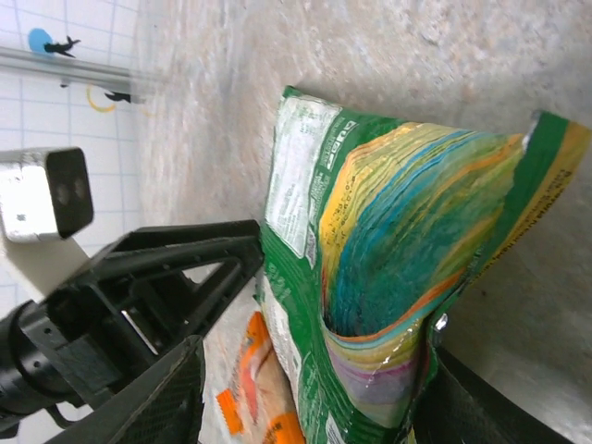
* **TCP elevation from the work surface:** 4.9 centimeters
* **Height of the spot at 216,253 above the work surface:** 4.1 centimeters
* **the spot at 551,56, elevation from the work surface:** 0.0 centimeters
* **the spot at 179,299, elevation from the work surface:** 5.1 centimeters
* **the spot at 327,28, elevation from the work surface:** 0.0 centimeters
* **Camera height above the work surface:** 9.9 centimeters
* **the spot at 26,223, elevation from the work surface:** 12.2 centimeters
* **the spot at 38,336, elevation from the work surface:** 11.7 centimeters
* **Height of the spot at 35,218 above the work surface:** 11.8 centimeters
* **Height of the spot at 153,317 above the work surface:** 7.0 centimeters
